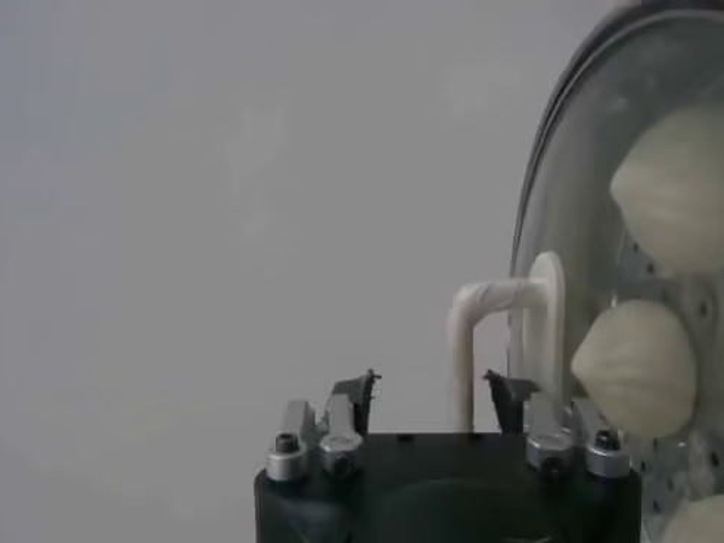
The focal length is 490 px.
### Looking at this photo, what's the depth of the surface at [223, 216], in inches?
About 22.2 in.

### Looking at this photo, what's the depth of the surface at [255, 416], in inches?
About 21.8 in.

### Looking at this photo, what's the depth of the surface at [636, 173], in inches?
About 8.1 in.

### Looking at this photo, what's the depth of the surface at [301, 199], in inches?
About 22.1 in.

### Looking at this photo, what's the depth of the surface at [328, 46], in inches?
About 22.3 in.

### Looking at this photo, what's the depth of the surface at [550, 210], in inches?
About 10.6 in.

